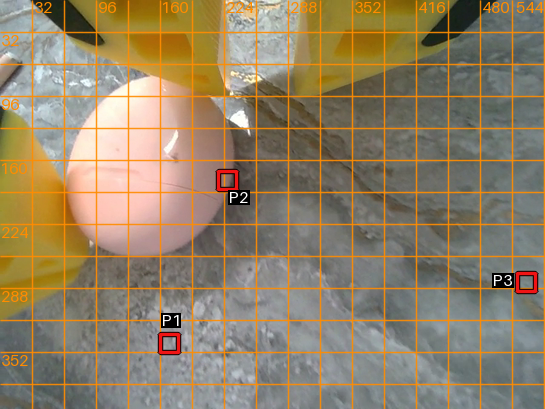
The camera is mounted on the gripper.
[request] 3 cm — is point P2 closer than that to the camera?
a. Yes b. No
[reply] b
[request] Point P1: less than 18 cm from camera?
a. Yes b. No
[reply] a
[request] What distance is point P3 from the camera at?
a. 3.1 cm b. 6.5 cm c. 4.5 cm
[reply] b
